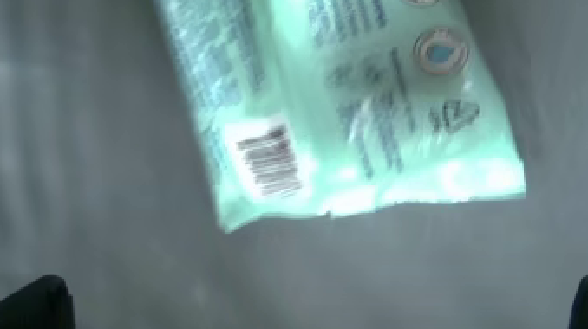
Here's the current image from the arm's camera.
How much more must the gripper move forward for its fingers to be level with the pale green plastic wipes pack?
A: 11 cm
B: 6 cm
B
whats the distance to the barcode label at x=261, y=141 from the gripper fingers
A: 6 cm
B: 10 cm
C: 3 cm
A
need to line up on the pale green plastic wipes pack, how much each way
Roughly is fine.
right: 1 cm, then up: 2 cm
